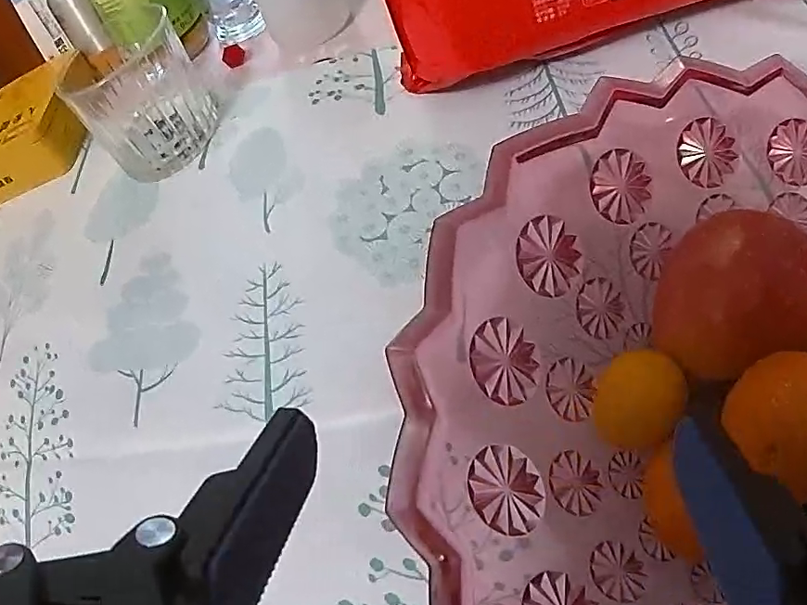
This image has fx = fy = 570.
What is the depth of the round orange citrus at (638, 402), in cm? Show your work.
Real size ≈ 3.4 cm
Edges: (630, 449), (649, 348)
Apparent size = √((649 - 630)² + (449 - 348)²) = 103 px
Depth = focal length × real size / apparent size = 570 × 3.4 / 103 = 18.8 cm
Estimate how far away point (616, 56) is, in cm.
32.4
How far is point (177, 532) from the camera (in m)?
0.07
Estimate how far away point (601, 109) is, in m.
0.21
